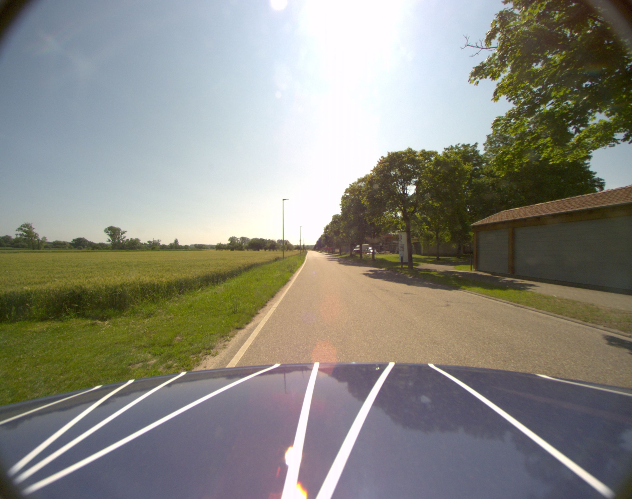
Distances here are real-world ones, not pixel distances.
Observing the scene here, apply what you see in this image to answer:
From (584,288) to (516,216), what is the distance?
5.37 m

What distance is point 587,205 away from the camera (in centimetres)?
971

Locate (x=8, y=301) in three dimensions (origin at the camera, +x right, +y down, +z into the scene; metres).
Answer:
(-7.39, 1.19, 5.32)

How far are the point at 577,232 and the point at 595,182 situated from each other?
106 feet

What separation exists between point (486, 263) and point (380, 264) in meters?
9.77

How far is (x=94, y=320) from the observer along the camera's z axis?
5050mm

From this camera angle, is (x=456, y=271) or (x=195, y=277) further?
(x=456, y=271)

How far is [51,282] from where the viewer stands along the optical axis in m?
8.31

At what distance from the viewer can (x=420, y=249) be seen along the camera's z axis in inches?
1924

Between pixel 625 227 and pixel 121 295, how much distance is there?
16.0 meters

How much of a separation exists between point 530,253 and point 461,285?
4594 millimetres

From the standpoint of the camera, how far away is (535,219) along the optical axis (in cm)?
1072

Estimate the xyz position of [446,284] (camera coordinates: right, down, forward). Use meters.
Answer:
(6.08, 1.54, 10.41)

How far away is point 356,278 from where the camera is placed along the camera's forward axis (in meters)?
12.2

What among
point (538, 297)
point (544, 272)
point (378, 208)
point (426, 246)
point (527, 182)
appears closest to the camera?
point (538, 297)

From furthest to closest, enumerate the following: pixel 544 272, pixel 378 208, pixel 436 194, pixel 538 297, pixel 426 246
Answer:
pixel 426 246 → pixel 378 208 → pixel 436 194 → pixel 544 272 → pixel 538 297

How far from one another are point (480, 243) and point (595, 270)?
6349 mm

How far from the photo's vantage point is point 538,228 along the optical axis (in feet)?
36.0

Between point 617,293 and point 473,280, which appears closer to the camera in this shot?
point 617,293

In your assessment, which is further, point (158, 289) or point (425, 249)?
point (425, 249)

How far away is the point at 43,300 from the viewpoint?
17.8 feet

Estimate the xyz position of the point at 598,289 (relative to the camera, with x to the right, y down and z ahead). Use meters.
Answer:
(10.92, 1.46, 8.63)

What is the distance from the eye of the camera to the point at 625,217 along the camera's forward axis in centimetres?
773
